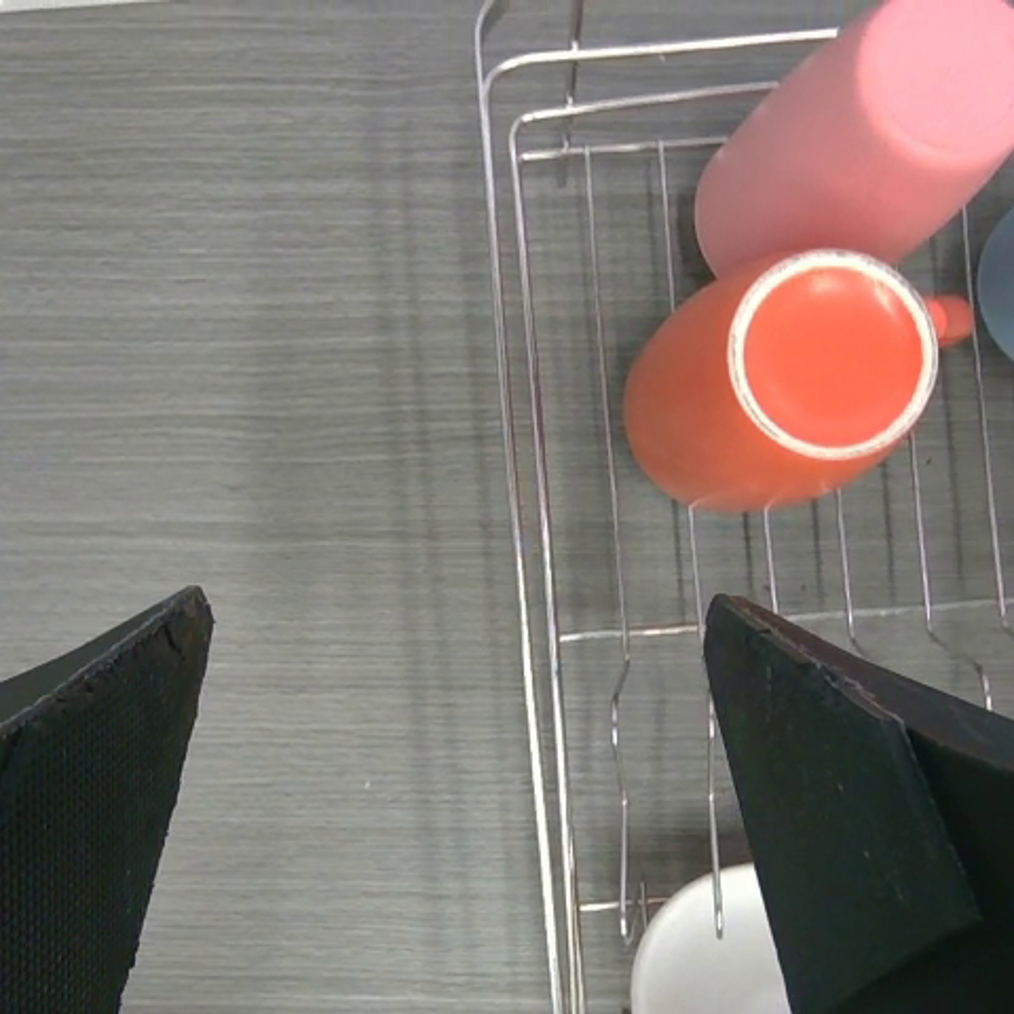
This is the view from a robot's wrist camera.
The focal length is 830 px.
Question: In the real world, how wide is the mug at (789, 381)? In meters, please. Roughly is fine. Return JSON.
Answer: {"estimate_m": 0.07}

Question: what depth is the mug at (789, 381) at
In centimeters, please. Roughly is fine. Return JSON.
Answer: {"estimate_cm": 22}

